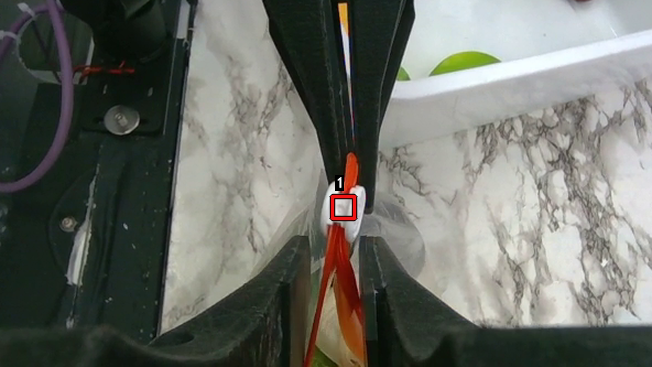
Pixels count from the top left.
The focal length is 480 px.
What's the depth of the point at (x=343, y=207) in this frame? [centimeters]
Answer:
13.2 centimeters
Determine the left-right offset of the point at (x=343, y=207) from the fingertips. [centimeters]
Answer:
right by 0.3 centimeters
